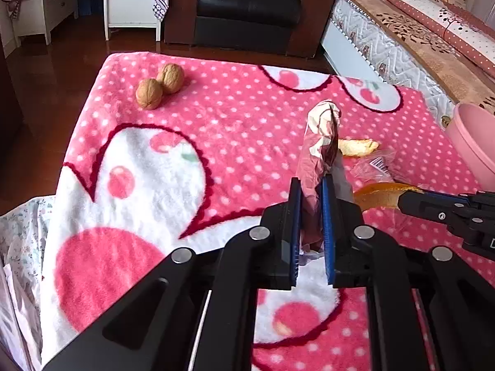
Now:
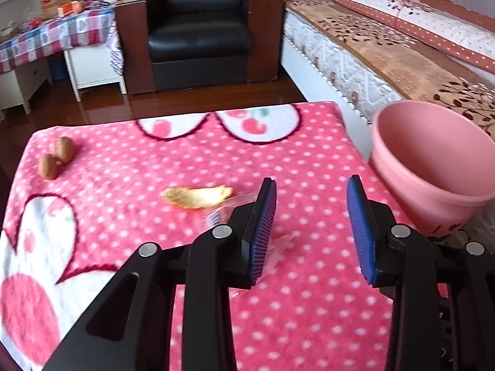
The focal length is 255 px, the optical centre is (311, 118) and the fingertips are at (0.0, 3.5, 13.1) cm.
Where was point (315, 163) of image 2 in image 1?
[419, 136]
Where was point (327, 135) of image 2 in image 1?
[422, 116]
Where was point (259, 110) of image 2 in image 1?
[371, 83]
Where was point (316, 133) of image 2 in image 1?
[414, 112]
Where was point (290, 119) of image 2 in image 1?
[394, 96]
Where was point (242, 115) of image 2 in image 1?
[360, 84]
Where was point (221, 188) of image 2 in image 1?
[368, 141]
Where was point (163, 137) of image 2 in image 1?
[292, 87]
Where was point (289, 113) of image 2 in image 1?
[393, 91]
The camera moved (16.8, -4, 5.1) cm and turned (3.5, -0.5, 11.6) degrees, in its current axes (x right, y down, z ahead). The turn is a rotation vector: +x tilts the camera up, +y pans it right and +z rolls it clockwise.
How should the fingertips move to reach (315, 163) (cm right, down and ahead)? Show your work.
In image 1: (419, 136)
Lens distortion: too large to triangulate
Depth ≈ 31.0 cm
Right of the camera = (x - centre x) * depth / focal length = (315 - 311) * 31.0 / 255 = 0.5 cm
Down from the camera = (y - centre y) * depth / focal length = (163 - 118) * 31.0 / 255 = 5.5 cm
From the fingertips = (right, down, depth) - fingertips = (0.5, 5.5, 31.0) - (0.0, 3.5, 13.1) = (0.5, 2.0, 17.9) cm
Would closing now pinch that exact spot? no
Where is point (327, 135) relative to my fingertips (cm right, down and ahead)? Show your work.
In image 1: (422, 116)
Lens distortion: too large to triangulate
Depth ≈ 35.0 cm
Right of the camera = (x - centre x) * depth / focal length = (327 - 311) * 35.0 / 255 = 2.2 cm
Down from the camera = (y - centre y) * depth / focal length = (135 - 118) * 35.0 / 255 = 2.3 cm
From the fingertips = (right, down, depth) - fingertips = (2.2, 2.3, 35.0) - (0.0, 3.5, 13.1) = (2.2, -1.2, 21.9) cm
Would closing now pinch that exact spot? no
